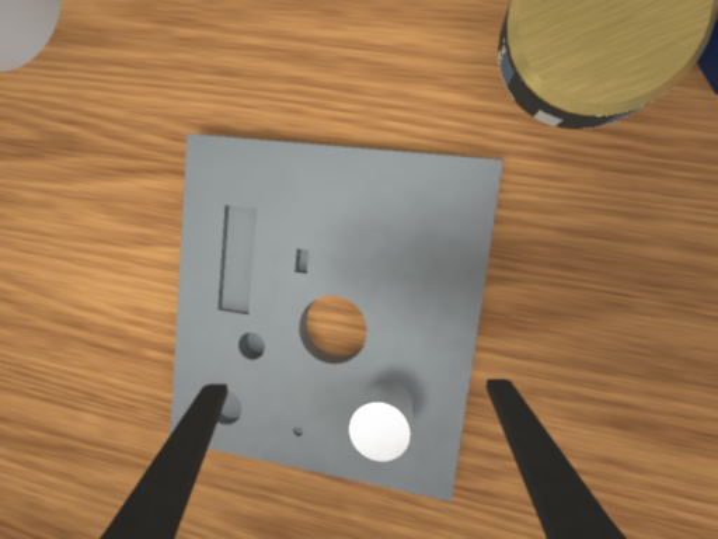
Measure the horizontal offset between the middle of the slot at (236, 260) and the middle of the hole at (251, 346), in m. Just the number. 0.052
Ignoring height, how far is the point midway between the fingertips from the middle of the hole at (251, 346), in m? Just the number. 0.085
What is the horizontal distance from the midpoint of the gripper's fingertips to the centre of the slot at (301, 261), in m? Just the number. 0.059
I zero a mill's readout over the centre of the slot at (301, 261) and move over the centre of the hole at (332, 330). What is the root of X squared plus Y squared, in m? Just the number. 0.043
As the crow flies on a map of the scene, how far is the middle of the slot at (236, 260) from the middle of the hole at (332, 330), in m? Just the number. 0.070
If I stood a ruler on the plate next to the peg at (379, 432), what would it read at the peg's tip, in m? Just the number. 0.031
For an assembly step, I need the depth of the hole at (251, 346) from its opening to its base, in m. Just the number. 0.013
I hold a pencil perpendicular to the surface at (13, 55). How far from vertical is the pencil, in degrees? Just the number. 89
